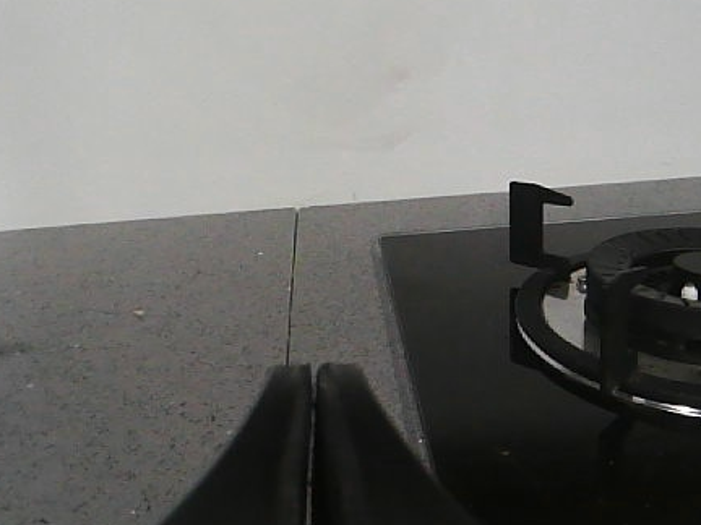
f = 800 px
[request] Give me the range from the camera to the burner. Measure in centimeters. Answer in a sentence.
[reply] The distance between the camera and the burner comes out to 34.2 cm.
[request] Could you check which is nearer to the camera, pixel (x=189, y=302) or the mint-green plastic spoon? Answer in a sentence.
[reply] This image doesn't seem to have a mint-green plastic spoon in it.
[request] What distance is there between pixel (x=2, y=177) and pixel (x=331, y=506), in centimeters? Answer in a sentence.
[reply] In the real scene, pixel (x=2, y=177) and pixel (x=331, y=506) are separated by 61.1 cm, point to point.
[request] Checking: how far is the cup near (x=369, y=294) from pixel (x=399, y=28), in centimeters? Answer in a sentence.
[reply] I can't find the cup in this picture.
